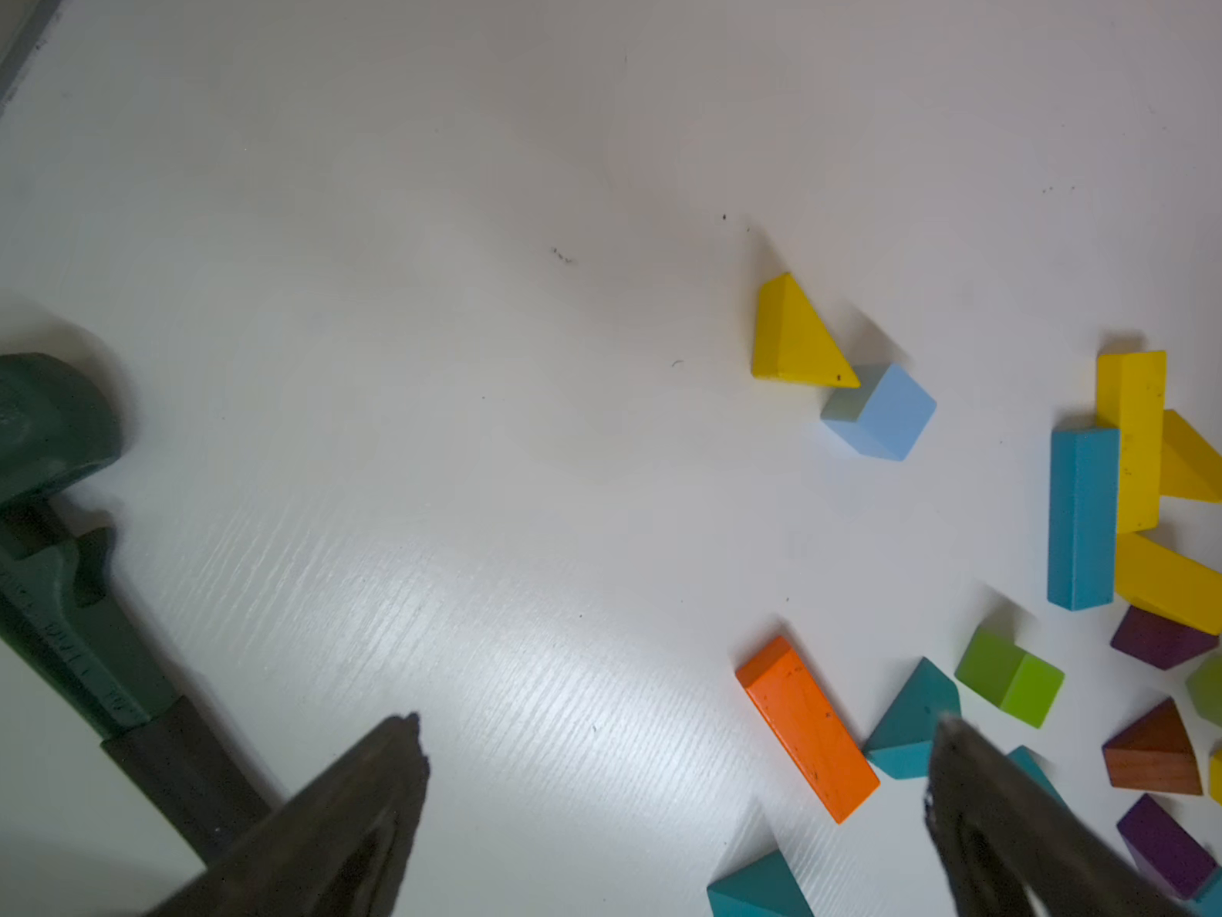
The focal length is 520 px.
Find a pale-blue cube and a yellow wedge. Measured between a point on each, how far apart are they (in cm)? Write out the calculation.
Pale-blue cube: at (883, 413), depth ~ 21.8 cm
Yellow wedge: at (794, 336), depth ~ 20.8 cm
Difference in the image plane ~ 4.9 cm
Depth difference = 21.8 - 20.8 = 1.0 cm
Distance = sqrt(difference in the image plane**2 + depth difference**2) = sqrt(4.9**2 + 1.0**2) = 5.0 cm
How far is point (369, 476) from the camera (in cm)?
20.1
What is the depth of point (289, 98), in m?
0.18
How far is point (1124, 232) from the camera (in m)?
0.28
